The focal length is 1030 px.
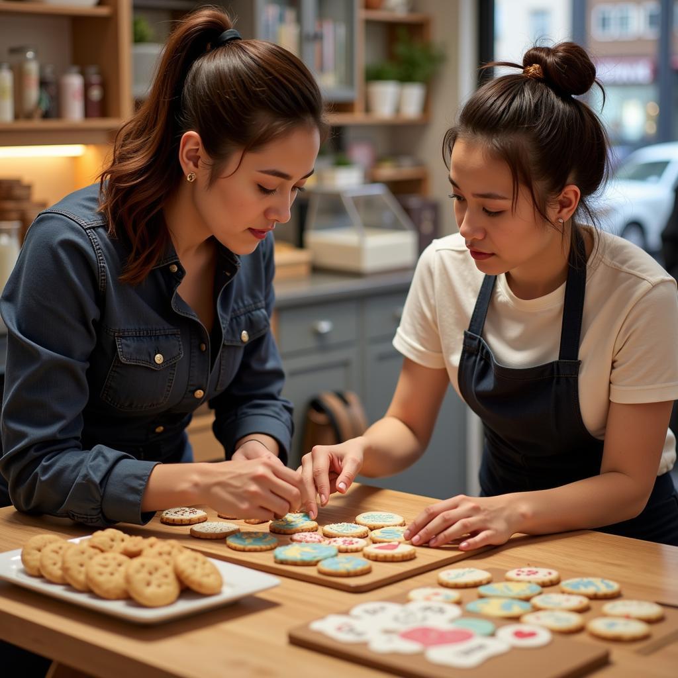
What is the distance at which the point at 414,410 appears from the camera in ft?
6.32

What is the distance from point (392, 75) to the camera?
14.5 ft

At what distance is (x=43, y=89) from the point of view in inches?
131

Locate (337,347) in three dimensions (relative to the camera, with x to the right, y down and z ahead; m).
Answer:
(-0.01, 0.03, 3.67)

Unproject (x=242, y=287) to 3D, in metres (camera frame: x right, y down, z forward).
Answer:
(-0.17, -0.09, 1.86)

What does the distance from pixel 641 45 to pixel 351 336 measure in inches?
69.4

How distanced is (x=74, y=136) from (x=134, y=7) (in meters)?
0.71

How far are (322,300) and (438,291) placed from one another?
1695 millimetres

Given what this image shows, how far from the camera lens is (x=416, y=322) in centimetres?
190

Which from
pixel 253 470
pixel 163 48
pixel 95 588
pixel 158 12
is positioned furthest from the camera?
pixel 158 12

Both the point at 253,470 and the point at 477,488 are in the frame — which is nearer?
the point at 253,470

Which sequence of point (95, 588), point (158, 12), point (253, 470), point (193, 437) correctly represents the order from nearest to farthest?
1. point (95, 588)
2. point (253, 470)
3. point (193, 437)
4. point (158, 12)

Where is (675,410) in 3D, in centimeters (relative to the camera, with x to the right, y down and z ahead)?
(107, 23, 328)

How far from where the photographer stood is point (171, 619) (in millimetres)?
1154

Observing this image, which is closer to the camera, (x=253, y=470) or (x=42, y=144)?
(x=253, y=470)

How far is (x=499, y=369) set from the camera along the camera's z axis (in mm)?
1712

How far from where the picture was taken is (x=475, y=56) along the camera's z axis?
461 centimetres

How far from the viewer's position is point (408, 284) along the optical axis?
383 cm

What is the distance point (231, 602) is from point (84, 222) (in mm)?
682

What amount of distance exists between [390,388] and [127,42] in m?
1.56

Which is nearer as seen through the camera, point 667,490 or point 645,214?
point 667,490

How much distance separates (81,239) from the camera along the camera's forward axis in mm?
1573

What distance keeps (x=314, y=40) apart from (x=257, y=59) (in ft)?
8.18
